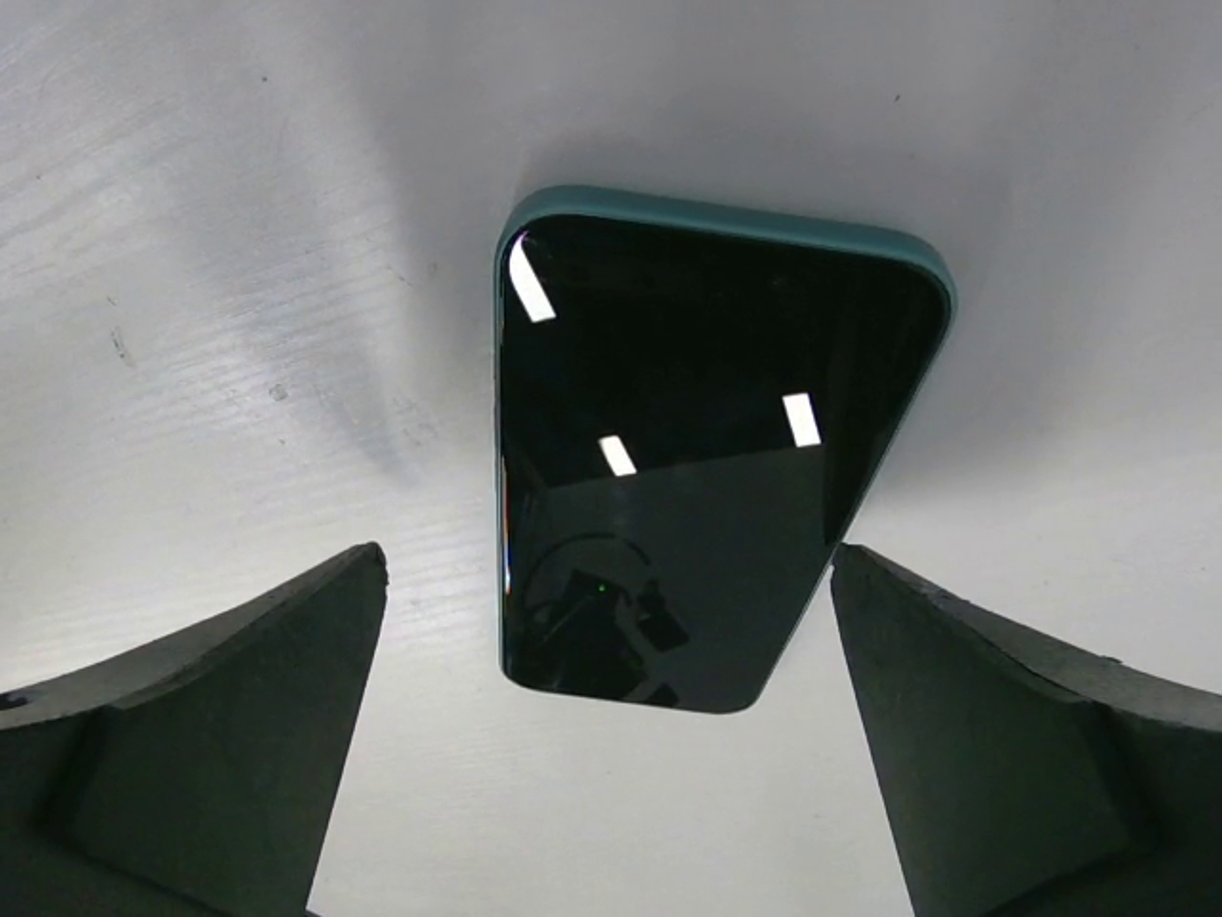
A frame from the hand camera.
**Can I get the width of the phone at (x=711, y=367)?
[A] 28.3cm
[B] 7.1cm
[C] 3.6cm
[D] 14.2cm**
B

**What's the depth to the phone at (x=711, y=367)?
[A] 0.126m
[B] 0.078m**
A

